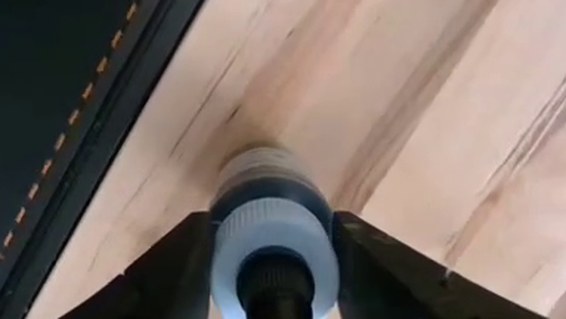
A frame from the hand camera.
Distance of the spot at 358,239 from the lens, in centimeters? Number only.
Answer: 9.1
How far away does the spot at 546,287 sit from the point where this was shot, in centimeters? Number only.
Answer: 20.3
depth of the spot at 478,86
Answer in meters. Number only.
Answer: 0.191
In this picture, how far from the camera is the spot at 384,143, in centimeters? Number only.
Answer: 19.0
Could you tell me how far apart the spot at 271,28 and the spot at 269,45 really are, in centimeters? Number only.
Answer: 0.6
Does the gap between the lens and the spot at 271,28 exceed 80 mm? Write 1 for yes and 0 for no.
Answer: 1
